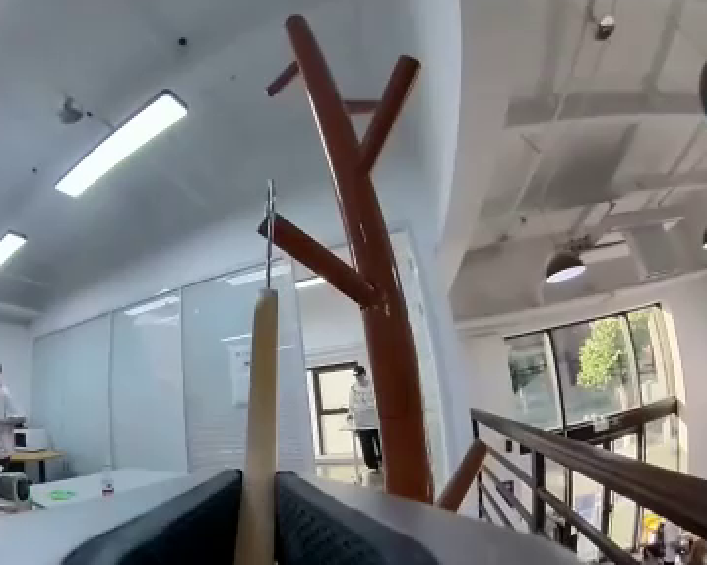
Input: Distance between the surface at (30, 319) and the brown coat rack at pixel (379, 300) please
I need it in feet. Just the number.
Output: 19.3
Input: What is the depth value of the surface at (103, 357)? I need it in feet. Just the number.
Output: 8.1
